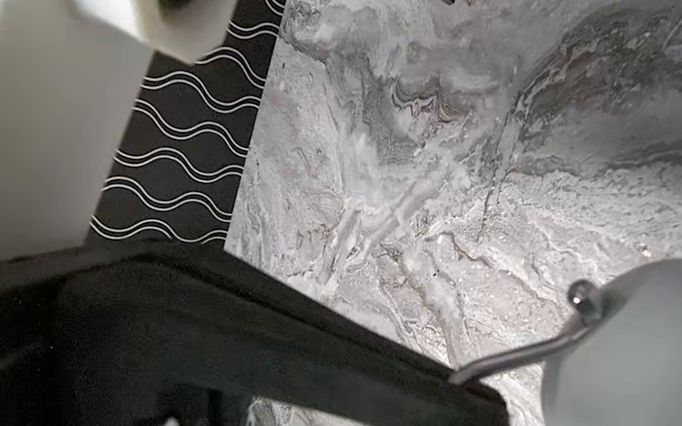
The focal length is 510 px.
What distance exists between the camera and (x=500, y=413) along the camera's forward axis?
0.091m

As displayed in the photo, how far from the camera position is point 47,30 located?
9.1cm

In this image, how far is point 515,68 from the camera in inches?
10.84

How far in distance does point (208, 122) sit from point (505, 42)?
43.3 cm

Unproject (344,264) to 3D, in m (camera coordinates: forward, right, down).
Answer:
(0.393, 0.005, 0.038)

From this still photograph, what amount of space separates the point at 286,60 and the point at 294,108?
60mm

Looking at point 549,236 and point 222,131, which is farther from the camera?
point 222,131

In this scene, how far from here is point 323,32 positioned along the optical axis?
489 millimetres

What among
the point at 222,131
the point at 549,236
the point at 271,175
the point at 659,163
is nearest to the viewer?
the point at 659,163

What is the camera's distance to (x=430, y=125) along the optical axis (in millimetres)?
332

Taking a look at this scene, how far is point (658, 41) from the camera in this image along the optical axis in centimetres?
20.6

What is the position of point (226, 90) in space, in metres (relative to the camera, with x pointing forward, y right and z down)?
(0.643, -0.126, -0.130)

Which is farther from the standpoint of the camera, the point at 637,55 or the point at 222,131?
the point at 222,131

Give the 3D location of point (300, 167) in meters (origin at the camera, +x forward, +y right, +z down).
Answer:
(0.482, -0.032, -0.036)

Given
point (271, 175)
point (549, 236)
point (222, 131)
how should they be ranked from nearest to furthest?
point (549, 236)
point (271, 175)
point (222, 131)

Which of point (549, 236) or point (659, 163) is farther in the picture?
point (549, 236)

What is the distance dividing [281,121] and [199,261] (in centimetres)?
44.4

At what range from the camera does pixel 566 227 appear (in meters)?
0.228

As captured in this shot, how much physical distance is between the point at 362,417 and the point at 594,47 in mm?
218

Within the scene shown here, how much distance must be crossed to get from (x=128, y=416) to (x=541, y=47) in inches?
9.92

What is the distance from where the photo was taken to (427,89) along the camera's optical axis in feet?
1.123

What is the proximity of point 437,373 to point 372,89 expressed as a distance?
1.074 ft

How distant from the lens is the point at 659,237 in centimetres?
18.9
